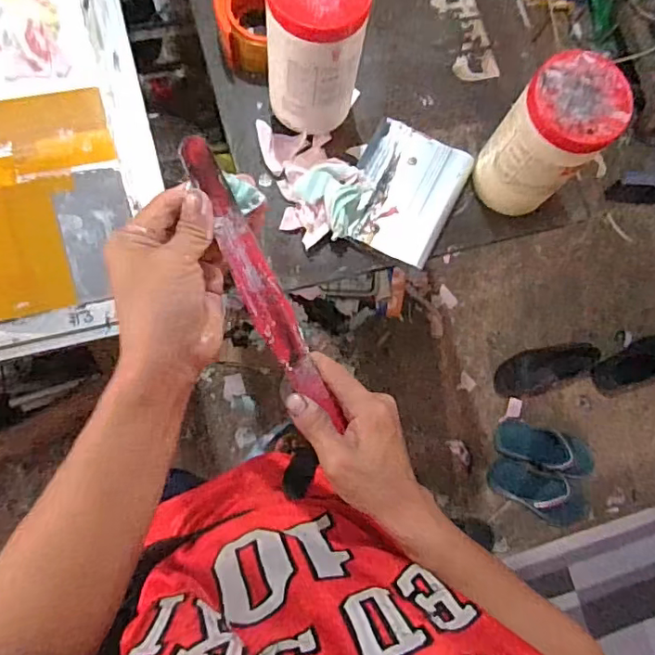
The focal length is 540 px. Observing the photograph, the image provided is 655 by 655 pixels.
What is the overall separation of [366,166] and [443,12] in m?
0.241

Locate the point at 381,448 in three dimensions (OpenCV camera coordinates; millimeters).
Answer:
(40, 88, 388)

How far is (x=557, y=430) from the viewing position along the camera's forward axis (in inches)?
58.19

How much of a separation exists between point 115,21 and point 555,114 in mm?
463

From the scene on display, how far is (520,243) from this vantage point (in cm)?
158.8

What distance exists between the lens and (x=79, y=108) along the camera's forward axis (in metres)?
0.594

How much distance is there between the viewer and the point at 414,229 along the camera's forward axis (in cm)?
61.2

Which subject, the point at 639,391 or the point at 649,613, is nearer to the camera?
the point at 649,613

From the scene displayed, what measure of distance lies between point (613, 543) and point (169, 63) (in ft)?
5.811

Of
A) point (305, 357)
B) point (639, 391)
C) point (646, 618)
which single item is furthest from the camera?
point (639, 391)

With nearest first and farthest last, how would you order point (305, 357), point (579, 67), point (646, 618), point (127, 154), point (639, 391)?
point (305, 357), point (579, 67), point (127, 154), point (646, 618), point (639, 391)

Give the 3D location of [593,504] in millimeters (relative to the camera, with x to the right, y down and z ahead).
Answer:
(726, 482, 1429)

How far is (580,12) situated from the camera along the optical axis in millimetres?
1673

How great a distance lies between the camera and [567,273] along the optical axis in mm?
1585

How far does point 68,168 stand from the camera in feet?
1.940

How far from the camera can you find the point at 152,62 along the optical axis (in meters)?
1.509

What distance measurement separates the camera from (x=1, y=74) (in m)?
0.595

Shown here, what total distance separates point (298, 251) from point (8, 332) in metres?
0.305

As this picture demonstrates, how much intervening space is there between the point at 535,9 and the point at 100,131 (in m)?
1.643

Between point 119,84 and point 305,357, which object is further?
point 119,84

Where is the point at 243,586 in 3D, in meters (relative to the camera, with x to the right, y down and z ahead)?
(-0.066, 0.207, 0.426)

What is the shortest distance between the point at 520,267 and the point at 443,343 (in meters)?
0.344

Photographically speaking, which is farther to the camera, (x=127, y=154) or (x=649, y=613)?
(x=649, y=613)
